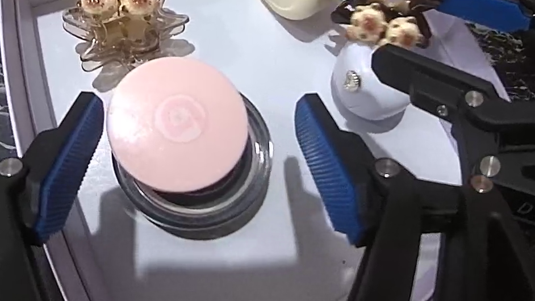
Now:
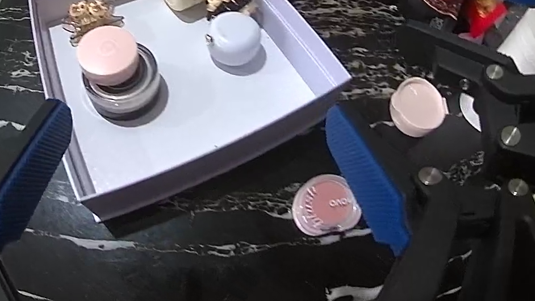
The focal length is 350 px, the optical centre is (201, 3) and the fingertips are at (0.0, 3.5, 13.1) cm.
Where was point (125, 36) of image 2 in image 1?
[218, 91]
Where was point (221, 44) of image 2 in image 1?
[380, 94]
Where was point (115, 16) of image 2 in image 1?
[169, 13]
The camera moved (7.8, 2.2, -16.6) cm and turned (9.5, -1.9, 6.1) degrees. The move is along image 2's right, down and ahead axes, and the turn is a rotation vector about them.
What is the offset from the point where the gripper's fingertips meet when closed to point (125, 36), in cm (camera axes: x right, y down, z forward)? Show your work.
In image 1: (218, 91)
Lens distortion: small
With the camera's turn undone = (218, 91) rotated by (-9.5, 1.9, -6.1) degrees = (244, 153)
Shift in x = 244 - 125 = 119 px
Pixels from centre = 244 - 201 = 43 px
Depth = (focal length * move right - pixels from centre * move ahead) / shift = (350 * 7.8 - 43 * (-16.6)) / 119 = (2730 - (-713.8)) / 119 = 3443.8 / 119 = 28.9 cm
Right of the camera = (x - centre x) * depth / focal length = (125 - 201) * 28.9 / 350 = -6.3 cm
Down from the camera = (y - centre y) * depth / focal length = (36 - 3) * 28.9 / 350 = 2.7 cm
From the fingertips = (right, down, depth) - fingertips = (-6.3, 2.7, 28.9) - (0.0, 3.5, 13.1) = (-6.3, -0.8, 15.8) cm
Between the fingers? no
